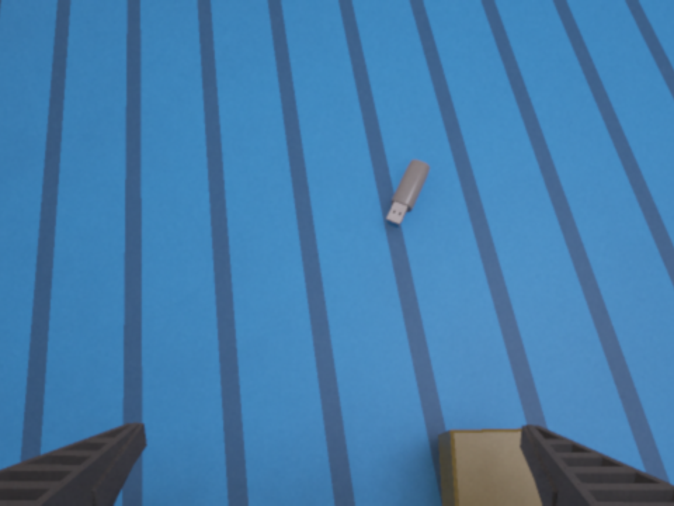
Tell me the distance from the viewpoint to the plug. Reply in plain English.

The image puts the plug at a depth of 287 millimetres.

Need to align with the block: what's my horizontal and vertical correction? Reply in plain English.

In its own frame, the gripper should go toward the block by 54 millimetres to the right and 43 millimetres down.

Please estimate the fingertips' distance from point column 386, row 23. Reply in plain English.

The straight-line distance between the gripper tips and point column 386, row 23 is 294 millimetres.

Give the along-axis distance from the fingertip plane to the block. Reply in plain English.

Depth-wise, along the approach, the block lies in front of the fingers by 39 millimetres.

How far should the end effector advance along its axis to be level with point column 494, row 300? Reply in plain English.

Counting only the direction the gripper points, point column 494, row 300 is ahead of the jaw tips by 130 millimetres.

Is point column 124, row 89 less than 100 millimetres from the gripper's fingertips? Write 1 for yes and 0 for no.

0

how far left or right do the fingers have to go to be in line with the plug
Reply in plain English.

Relative to the jaws, the side-to-side position of the plug is 31 millimetres to the right.

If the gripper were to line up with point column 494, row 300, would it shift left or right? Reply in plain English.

With respect to the fingers, point column 494, row 300 is located on the right.

